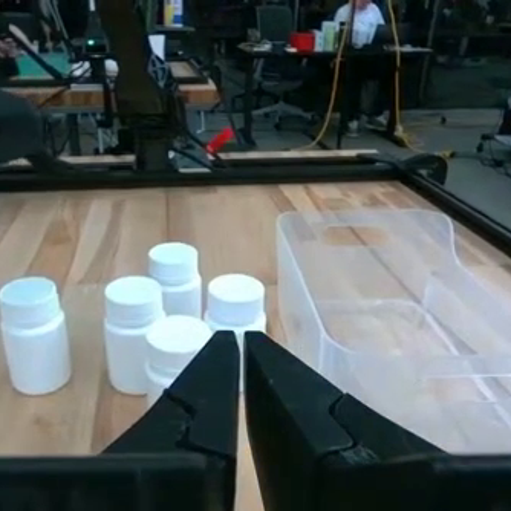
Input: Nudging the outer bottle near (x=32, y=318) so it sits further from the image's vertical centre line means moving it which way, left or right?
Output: Left
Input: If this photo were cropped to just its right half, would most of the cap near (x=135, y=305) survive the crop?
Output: No
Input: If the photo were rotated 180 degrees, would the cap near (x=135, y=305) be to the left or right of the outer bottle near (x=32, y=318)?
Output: Left
